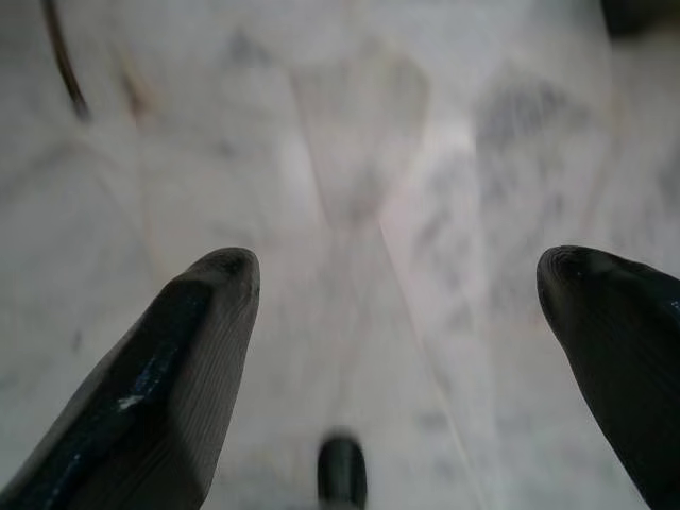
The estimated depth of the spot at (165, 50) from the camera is 917 millimeters.
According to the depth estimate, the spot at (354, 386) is 692 millimeters from the camera.
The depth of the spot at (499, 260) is 730 millimeters.
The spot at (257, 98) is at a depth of 871 millimeters.
